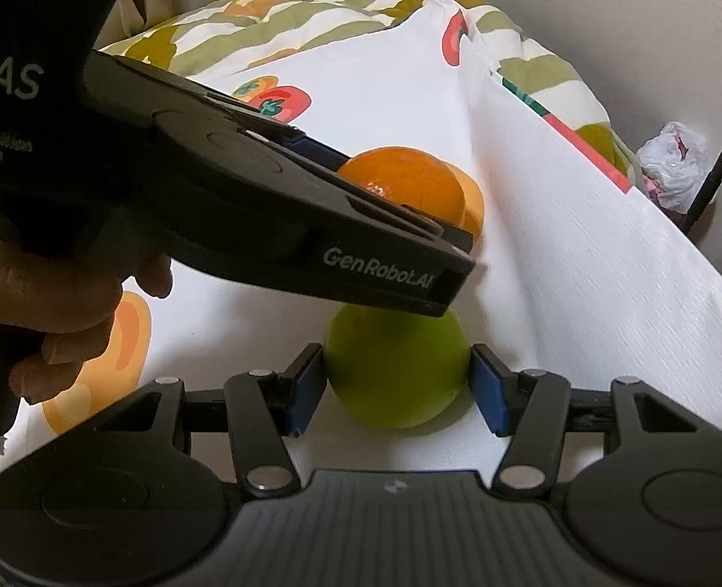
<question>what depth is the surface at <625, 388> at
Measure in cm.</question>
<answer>8.1 centimeters</answer>
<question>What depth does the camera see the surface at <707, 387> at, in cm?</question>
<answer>8.9 centimeters</answer>
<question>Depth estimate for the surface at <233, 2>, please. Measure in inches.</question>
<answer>36.5 inches</answer>
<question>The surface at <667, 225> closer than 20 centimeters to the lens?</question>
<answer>yes</answer>
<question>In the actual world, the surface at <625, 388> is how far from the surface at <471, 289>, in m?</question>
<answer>0.108 meters</answer>
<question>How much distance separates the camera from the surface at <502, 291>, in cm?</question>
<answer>17.9 centimeters</answer>
